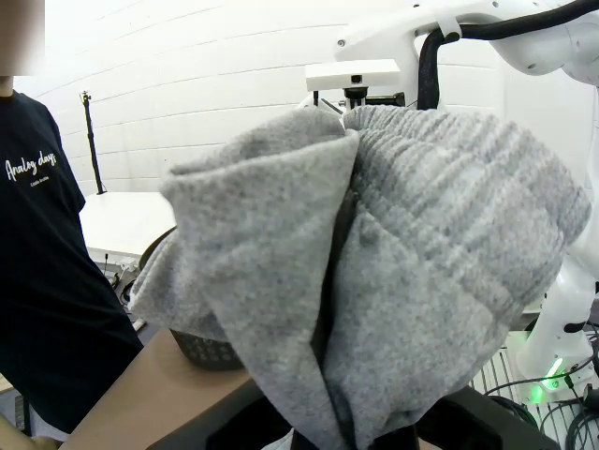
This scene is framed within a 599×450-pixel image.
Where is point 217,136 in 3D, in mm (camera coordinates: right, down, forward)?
(-430, -495, 1724)

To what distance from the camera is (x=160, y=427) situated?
41.6 centimetres

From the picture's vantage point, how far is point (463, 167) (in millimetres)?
63

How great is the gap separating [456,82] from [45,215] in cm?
161.5

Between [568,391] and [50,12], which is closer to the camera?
[568,391]

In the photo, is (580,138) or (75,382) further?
(580,138)

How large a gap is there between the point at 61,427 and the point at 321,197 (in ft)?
1.975

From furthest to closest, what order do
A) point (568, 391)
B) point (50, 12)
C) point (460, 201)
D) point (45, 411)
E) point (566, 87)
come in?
point (50, 12)
point (566, 87)
point (568, 391)
point (45, 411)
point (460, 201)

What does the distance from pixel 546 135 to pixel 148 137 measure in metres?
2.113

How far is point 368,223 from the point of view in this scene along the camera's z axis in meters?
0.070

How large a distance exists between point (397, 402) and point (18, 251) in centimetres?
50.2

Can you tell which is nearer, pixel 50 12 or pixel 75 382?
pixel 75 382

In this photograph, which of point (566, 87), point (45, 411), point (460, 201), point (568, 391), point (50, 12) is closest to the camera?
point (460, 201)

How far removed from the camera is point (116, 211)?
1.302 meters

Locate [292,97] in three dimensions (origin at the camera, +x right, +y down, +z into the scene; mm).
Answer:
(-29, -652, 1597)

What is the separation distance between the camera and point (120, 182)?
1.966m

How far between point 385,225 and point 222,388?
51.3 centimetres

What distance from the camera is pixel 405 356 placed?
62mm

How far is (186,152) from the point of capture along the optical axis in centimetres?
178.7

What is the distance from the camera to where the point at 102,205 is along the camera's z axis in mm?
1377

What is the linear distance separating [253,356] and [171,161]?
76.50 inches

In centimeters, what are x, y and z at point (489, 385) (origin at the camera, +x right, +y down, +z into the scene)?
(40.6, 33.0, 58.4)

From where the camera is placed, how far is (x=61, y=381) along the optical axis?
39.7 centimetres
